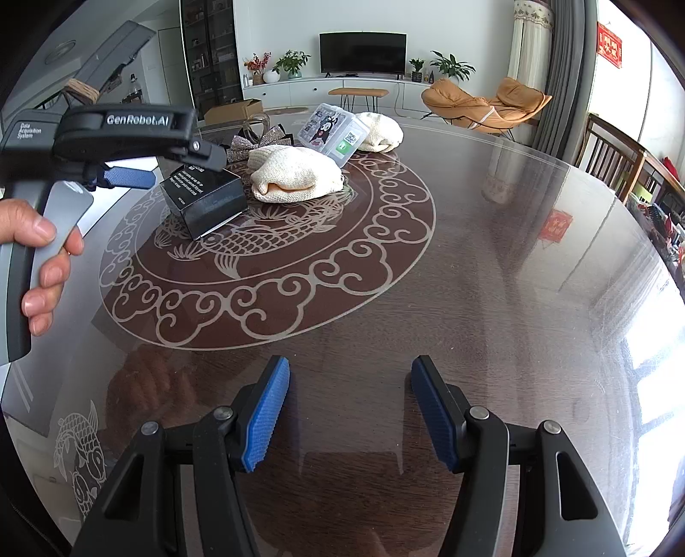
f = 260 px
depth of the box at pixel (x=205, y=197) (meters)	0.18
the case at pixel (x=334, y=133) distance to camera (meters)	0.23
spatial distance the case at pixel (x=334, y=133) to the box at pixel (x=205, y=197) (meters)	0.14
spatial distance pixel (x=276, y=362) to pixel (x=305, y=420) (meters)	0.03
